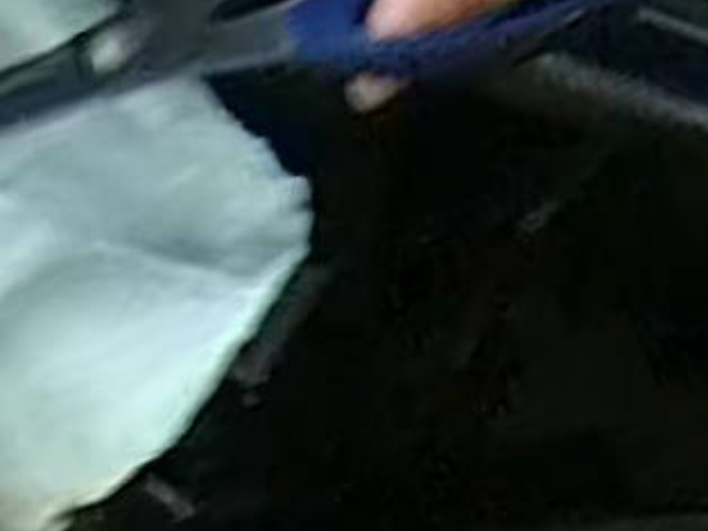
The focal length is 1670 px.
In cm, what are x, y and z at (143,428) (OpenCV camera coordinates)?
(-4.0, 3.1, 32.0)

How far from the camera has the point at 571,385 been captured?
3.317ft

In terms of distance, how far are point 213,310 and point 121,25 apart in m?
0.061

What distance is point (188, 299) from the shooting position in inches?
13.56

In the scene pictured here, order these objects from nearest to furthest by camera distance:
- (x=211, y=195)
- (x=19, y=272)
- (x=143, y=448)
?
(x=143, y=448) < (x=19, y=272) < (x=211, y=195)

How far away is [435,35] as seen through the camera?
335 millimetres

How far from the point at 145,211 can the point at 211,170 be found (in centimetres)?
3.1

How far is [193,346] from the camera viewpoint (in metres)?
0.335

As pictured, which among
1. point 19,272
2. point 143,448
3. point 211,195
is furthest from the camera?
point 211,195

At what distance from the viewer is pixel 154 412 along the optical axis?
1.060 feet

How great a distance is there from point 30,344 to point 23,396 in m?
0.013

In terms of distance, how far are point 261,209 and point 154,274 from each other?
0.137 ft

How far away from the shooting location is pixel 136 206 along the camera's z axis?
37.2 cm

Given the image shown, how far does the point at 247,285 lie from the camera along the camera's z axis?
1.140 ft

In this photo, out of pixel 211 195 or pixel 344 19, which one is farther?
pixel 211 195

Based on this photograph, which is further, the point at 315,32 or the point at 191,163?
the point at 191,163

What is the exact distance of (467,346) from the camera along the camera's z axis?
0.998 m

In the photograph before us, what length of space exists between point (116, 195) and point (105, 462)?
8.1 centimetres

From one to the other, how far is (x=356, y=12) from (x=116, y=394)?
9.1 cm

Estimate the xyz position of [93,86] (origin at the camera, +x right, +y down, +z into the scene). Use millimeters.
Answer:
(-51, -35, 325)

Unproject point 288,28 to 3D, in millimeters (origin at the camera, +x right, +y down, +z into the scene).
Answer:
(-13, -48, 337)

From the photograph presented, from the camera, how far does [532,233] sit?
0.968 meters
